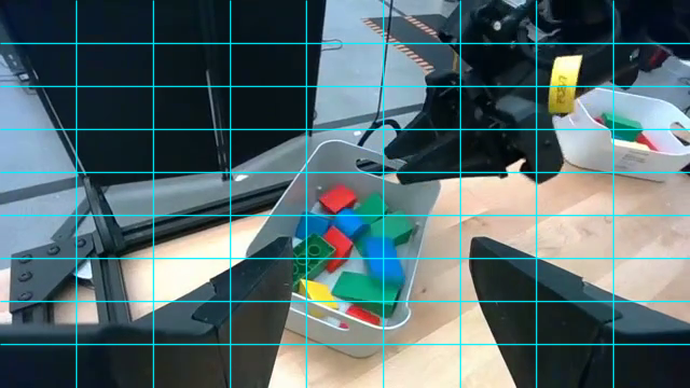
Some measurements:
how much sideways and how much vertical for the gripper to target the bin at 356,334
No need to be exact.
Roughly 0 centimetres to the left and 14 centimetres down.
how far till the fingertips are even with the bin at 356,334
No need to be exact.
Looks like 13 centimetres.
